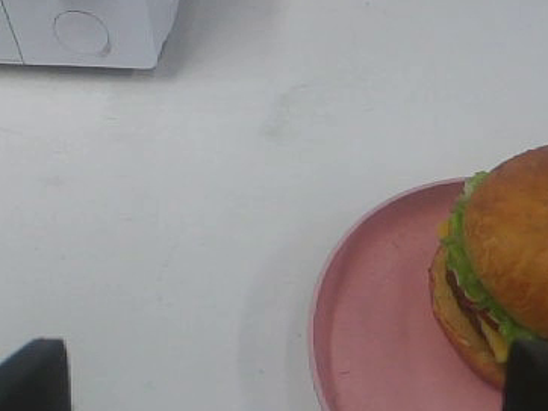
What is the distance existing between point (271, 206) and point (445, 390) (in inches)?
5.99

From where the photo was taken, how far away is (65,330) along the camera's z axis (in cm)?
40.4

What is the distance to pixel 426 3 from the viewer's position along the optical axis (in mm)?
592

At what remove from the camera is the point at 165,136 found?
49.9 centimetres

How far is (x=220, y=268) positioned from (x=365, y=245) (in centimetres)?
8.3

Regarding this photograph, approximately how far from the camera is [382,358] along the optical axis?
379 mm

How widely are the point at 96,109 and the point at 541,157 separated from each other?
0.998 feet

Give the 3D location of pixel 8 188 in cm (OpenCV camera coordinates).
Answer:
(-16.4, -1.1, 47.2)

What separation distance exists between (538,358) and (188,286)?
0.32m

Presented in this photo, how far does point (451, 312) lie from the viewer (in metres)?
0.36

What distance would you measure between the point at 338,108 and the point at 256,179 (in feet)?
0.28

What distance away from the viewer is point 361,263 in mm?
407

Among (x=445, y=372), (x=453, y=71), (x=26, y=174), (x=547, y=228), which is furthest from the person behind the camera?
(x=453, y=71)

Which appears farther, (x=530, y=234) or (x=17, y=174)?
(x=17, y=174)

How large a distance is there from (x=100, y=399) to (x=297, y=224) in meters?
0.15

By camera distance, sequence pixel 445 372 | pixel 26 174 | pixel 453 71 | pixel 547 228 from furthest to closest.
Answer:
pixel 453 71, pixel 26 174, pixel 445 372, pixel 547 228

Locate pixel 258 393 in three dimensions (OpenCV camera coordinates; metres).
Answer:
(-0.008, 0.094, 0.377)

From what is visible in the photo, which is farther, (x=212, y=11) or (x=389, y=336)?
(x=212, y=11)

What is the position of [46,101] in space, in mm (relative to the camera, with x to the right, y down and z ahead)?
(-156, -71, 524)

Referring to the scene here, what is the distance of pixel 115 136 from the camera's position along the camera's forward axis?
50.0 cm

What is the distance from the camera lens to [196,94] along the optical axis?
1.727 ft

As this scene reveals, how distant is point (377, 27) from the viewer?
57.3cm

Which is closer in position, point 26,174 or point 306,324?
point 306,324
